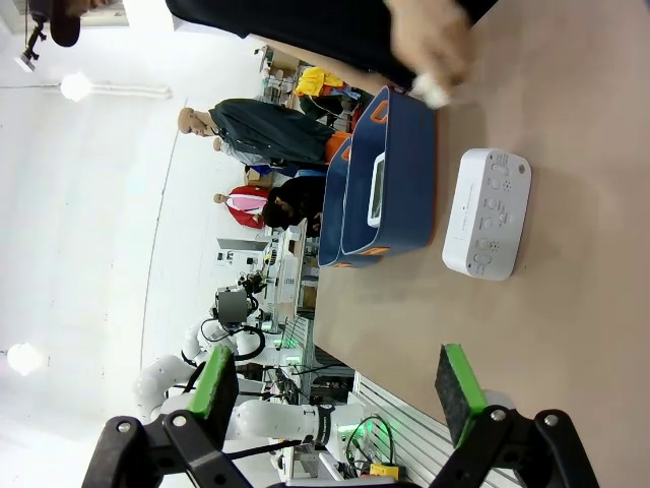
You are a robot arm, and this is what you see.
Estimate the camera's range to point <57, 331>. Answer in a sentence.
Point <57, 331> has a depth from the camera of 371 centimetres.

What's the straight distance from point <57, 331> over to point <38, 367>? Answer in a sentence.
The segment joining point <57, 331> and point <38, 367> has a length of 58 centimetres.

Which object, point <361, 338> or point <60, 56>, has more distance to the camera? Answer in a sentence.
Between point <60, 56> and point <361, 338>, the one that lies farther from the camera is point <60, 56>.

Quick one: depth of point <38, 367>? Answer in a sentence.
From where the picture was taken, point <38, 367> is about 351 centimetres away.

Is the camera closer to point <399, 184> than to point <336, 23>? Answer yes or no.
yes

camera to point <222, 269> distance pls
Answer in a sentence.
Along the camera's viewing axis, point <222, 269> is 486 centimetres out.

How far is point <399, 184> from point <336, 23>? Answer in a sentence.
Measured in 3D, the distance from point <399, 184> to point <336, 23> is 38 centimetres.

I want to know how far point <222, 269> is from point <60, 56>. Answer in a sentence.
Point <222, 269> and point <60, 56> sit about 376 centimetres from each other.

